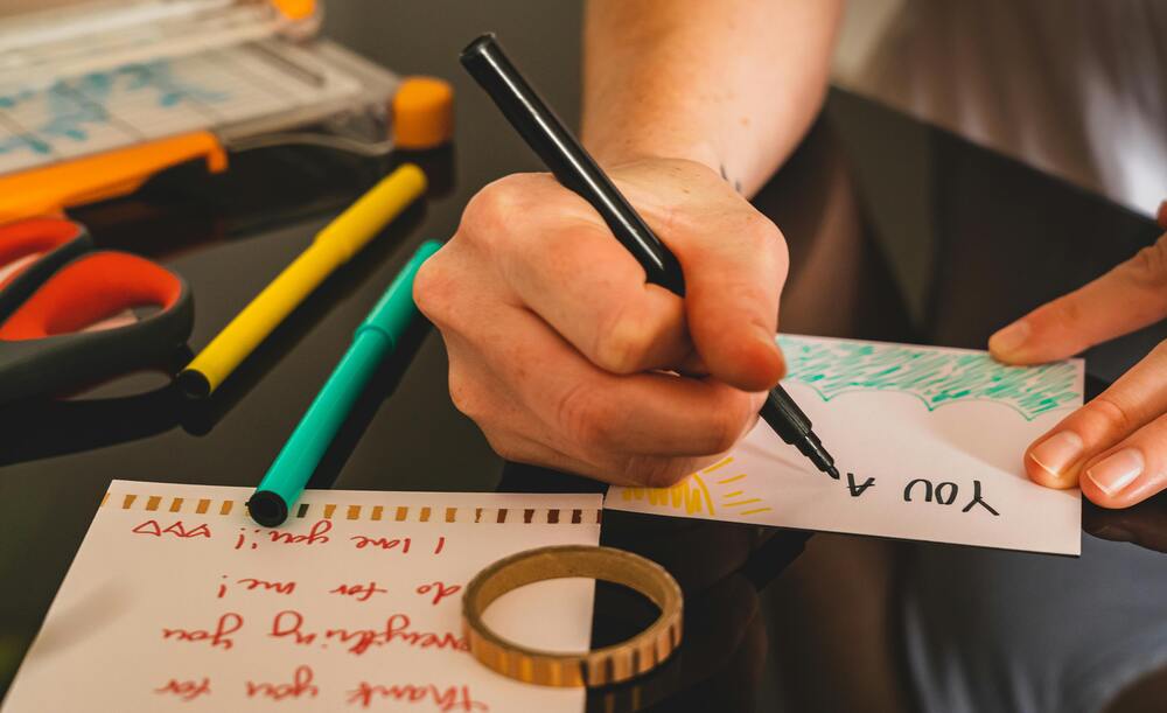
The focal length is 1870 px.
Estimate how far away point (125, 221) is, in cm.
67.4
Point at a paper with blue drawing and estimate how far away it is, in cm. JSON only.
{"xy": [899, 452], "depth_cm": 53.5}
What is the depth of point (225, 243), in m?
0.660
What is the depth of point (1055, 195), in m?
0.703
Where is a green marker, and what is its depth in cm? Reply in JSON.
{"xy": [339, 397], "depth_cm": 54.2}
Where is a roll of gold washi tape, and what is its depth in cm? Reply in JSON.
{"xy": [581, 662], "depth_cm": 43.9}
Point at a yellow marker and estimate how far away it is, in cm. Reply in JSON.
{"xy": [300, 280], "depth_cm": 61.4}
